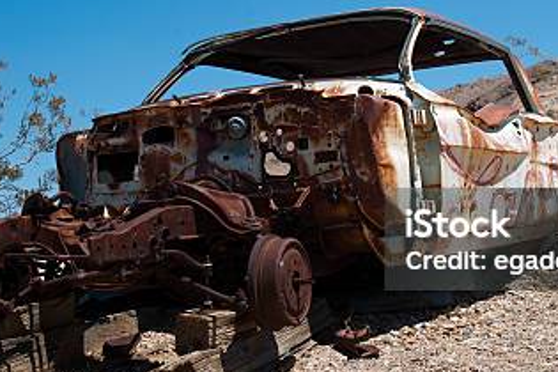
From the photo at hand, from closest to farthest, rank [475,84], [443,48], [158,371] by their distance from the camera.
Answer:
[158,371] → [443,48] → [475,84]

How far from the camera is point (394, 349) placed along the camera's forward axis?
188 inches

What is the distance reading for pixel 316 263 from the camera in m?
4.82

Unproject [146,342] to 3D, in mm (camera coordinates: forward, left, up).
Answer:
(5366, 823, -967)

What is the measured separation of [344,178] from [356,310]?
4.37 feet

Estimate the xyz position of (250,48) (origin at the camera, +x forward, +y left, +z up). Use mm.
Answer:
(6413, 216, 1046)

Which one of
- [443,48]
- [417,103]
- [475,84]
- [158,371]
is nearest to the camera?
[158,371]

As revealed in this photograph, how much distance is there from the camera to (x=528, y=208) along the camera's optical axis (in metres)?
6.02

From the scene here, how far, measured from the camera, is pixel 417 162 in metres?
4.57

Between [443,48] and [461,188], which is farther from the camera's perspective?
[443,48]

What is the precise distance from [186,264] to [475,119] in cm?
216

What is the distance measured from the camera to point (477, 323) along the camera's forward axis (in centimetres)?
522

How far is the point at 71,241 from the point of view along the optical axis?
4.48 m

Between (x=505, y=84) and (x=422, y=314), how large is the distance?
1533cm

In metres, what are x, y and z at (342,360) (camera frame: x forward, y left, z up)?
(4.60, -0.34, -0.92)

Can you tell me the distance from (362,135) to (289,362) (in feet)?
4.08

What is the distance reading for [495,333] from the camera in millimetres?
4969

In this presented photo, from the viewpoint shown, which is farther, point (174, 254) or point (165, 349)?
point (165, 349)

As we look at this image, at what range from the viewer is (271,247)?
4059 mm

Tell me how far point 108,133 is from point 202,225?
1.15 metres

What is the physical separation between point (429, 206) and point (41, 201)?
2.12 metres

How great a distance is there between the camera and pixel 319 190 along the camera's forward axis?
458cm
